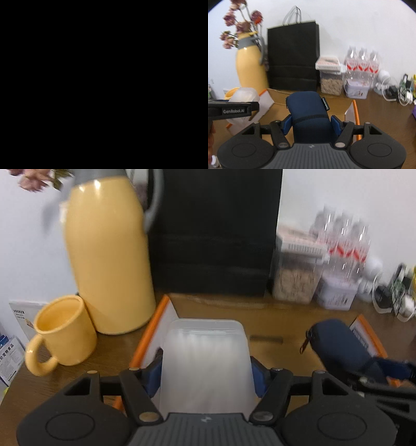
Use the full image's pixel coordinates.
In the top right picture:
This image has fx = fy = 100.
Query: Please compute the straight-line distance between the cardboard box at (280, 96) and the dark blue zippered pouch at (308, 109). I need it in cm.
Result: 24.2 centimetres
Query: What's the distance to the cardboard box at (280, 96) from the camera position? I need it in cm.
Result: 35.5 centimetres
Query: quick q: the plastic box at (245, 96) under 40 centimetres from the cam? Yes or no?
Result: Yes
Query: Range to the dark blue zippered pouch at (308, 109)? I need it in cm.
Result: 14.1 centimetres
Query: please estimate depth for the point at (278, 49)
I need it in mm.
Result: 408 millimetres
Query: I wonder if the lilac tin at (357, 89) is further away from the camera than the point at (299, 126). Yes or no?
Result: Yes
